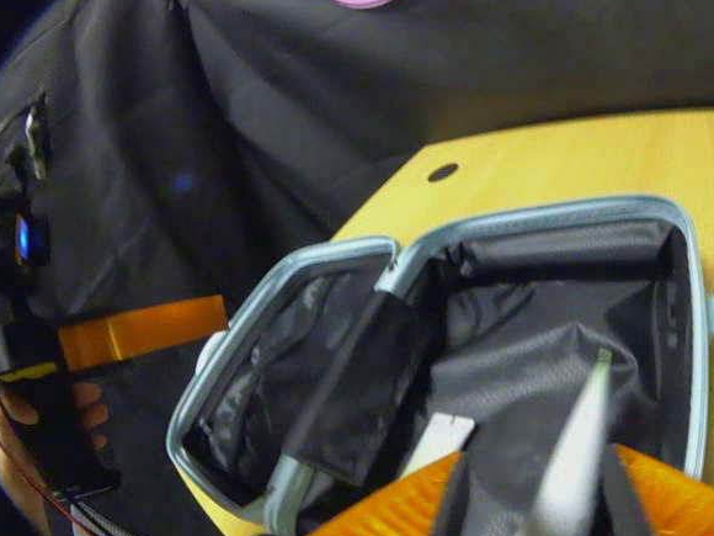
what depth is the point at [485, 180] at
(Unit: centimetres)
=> around 50.4 cm
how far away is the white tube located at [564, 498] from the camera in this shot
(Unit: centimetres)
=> around 9.4 cm
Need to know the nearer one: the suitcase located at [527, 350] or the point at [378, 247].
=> the suitcase located at [527, 350]
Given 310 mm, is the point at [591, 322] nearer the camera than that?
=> yes
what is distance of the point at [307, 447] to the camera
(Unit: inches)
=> around 9.7 in
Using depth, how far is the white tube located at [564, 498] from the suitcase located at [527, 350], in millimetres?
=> around 179 mm
